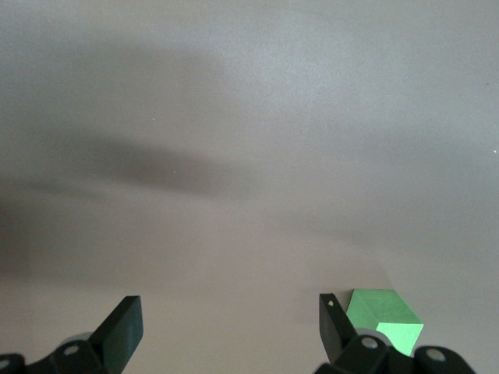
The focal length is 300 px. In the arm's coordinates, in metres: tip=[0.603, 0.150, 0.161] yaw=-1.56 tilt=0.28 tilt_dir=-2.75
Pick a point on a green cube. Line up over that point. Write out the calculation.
Green cube: at (387, 318)
Where the gripper would land: (222, 188)
Gap right in the picture ≈ 0.184 m
Gap up in the picture ≈ -0.156 m
Picture right, in the arm's axes = (cos(yaw), sin(yaw)) = (cos(-1.56), sin(-1.56)) = (0.011, -1.000)
Picture up, in the arm's axes = (-sin(yaw), cos(yaw)) = (1.000, 0.011)
Move = gap right × picture right + gap up × picture up = 0.184 × (0.011, -1.000) + (-0.156) × (1.000, 0.011) = (-0.154, -0.186) m
Goal = tip + move = (0.603, 0.150) + (-0.154, -0.186) = (0.449, -0.036) m
Distance to move = √((-0.154)² + (-0.186)²) = 0.241 m
Already lined up (within 0.02 m)? 0.241 ≥ 0.02, so no
